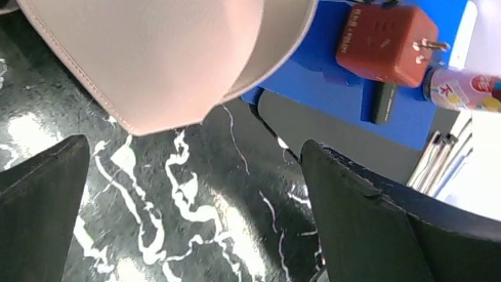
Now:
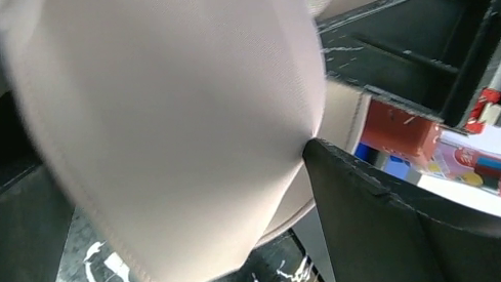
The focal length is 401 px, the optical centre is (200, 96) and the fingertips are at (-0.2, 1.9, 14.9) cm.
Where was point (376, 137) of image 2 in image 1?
[364, 66]
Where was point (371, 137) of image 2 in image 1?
[360, 67]
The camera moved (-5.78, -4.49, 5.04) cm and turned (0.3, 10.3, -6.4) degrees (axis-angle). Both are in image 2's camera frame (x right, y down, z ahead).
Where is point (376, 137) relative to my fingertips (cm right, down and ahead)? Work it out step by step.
Same point in image 1: (364, 66)
Lens distortion: small
With the camera's turn undone = (364, 66) rotated by (-0.3, -10.3, 6.4) degrees = (287, 83)
Parallax in x = 287 - 376 = -89 px
Pixels from centre = 287 - 200 = 87 px
Depth = (focal length · move right - pixels from centre · move ahead) / parallax = (401 · (-5.78) - 87 · 5.04) / (-89) = (-2317.78 - 438.48) / (-89) = -2756.26 / (-89) = 31.0 cm
Right of the camera ≈ 13.7 cm
Down from the camera ≈ 3.3 cm
From the fingertips = (right, down, depth) - fingertips = (13.7, 3.3, 31.0) - (-0.2, 1.9, 14.9) = (13.9, 1.4, 16.1) cm
Would closing now pinch that exact spot? no
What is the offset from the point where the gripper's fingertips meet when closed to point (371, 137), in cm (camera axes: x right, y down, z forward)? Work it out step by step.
Same point in image 1: (360, 67)
Lens distortion: small
With the camera's turn undone = (360, 67) rotated by (-0.3, -10.3, 6.4) degrees = (283, 84)
Parallax in x = 283 - 371 = -88 px
Pixels from centre = 283 - 200 = 83 px
Depth = (focal length · move right - pixels from centre · move ahead) / parallax = (401 · (-5.78) - 83 · 5.04) / (-88) = (-2317.78 - 418.32) / (-88) = -2736.1 / (-88) = 31.1 cm
Right of the camera ≈ 13.4 cm
Down from the camera ≈ 3.3 cm
From the fingertips = (right, down, depth) - fingertips = (13.4, 3.3, 31.1) - (-0.2, 1.9, 14.9) = (13.6, 1.4, 16.2) cm
Would closing now pinch that exact spot? no
